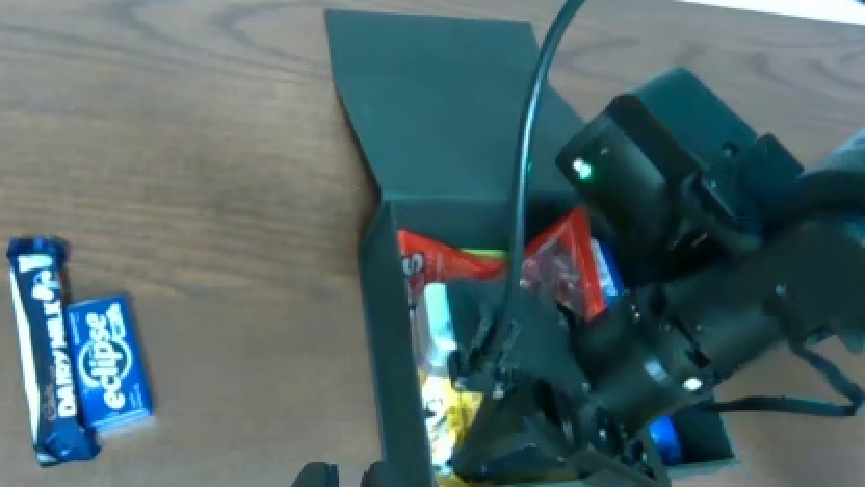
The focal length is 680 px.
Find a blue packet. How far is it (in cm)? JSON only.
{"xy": [107, 369], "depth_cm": 40.8}
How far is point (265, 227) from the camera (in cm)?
49.6
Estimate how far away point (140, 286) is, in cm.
45.8
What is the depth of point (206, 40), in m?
0.560
